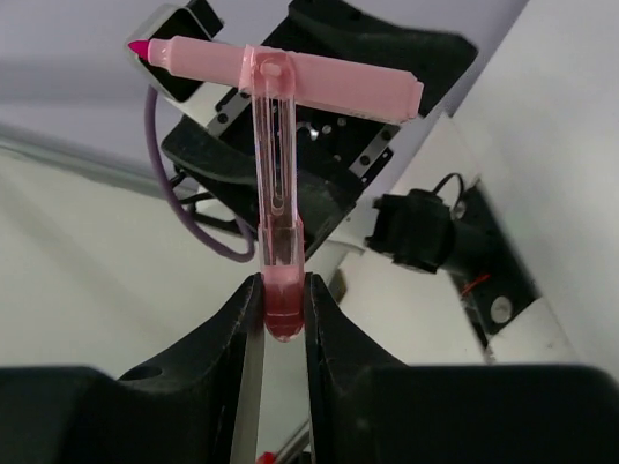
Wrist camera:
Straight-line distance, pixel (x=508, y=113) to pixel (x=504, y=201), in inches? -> About 4.8 inches apart.
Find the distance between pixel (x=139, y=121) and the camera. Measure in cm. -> 71.6 centimetres from the camera.
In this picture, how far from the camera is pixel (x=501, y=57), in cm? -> I'd say 62.9 centimetres.
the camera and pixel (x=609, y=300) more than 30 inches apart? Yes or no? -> no
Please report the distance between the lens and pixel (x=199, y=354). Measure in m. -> 0.082 metres from the camera.
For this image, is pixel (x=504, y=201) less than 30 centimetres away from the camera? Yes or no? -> no
